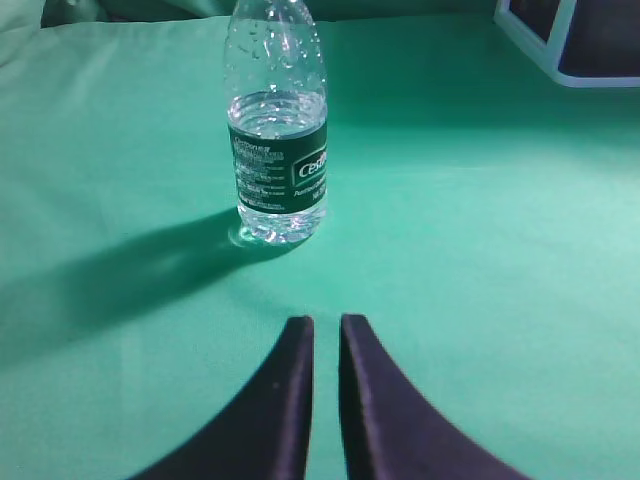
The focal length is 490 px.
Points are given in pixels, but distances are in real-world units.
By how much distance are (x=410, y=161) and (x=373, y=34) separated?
29.1 centimetres

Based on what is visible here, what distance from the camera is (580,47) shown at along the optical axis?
500 millimetres

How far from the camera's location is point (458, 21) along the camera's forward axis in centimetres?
67.0

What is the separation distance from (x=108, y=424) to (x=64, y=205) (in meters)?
0.18

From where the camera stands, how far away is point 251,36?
0.25 meters

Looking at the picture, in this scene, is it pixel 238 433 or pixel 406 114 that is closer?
pixel 238 433

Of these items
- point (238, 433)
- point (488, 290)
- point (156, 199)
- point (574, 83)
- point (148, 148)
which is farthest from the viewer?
point (574, 83)

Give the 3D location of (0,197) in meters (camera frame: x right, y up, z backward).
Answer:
(-0.235, 0.019, -0.365)

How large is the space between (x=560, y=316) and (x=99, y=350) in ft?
0.85

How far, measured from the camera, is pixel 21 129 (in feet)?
1.45

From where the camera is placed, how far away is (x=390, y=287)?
0.30 metres

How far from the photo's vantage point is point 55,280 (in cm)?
30.4

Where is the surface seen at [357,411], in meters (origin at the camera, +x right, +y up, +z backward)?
(0.006, -0.030, -0.080)

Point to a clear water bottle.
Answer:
(277,150)

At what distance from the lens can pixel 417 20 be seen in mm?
671

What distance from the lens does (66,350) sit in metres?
0.27

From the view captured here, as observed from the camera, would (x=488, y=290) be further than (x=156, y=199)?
No

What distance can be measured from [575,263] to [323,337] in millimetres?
172
